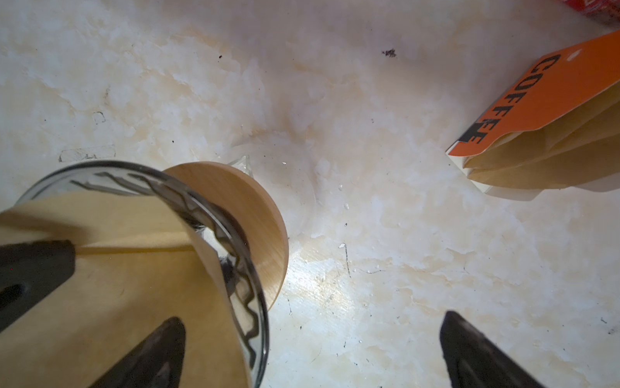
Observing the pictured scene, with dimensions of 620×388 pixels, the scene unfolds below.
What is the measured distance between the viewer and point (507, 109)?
0.209 metres

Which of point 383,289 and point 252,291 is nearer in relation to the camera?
point 252,291

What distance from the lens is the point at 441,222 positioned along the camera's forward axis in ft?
0.843

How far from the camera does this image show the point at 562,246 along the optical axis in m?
0.249

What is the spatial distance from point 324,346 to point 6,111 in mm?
427

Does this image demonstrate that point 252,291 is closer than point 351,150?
Yes

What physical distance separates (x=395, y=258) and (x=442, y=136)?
4.74 inches

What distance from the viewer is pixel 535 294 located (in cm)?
25.9

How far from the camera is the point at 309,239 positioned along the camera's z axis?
0.900 feet

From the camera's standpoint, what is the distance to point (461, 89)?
0.234 m

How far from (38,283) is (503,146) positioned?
0.897ft

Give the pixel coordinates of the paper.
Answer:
(111,280)

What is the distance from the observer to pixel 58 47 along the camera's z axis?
0.875 ft

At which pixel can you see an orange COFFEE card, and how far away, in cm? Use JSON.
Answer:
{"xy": [576, 81], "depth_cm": 16.0}

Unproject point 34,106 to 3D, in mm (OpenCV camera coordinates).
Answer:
(-301, -90, 281)

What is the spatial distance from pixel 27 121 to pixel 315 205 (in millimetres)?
328

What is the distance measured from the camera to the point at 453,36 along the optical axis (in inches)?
8.95

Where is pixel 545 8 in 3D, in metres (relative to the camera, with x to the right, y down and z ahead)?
(0.206, -0.151, 0.216)

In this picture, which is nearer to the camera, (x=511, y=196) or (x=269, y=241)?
(x=269, y=241)
